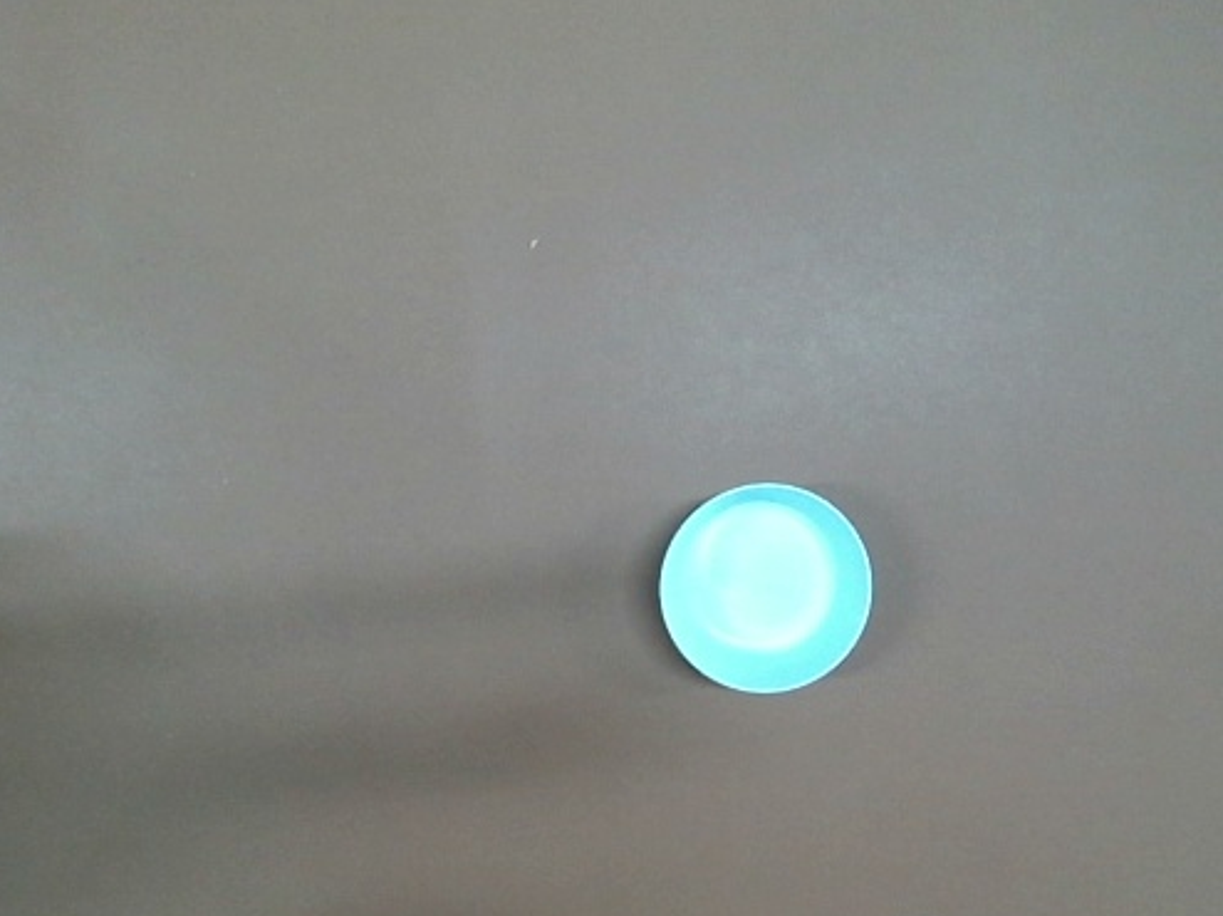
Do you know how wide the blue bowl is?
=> Maybe 12.2cm.
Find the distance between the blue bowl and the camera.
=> 57.5cm from the camera.
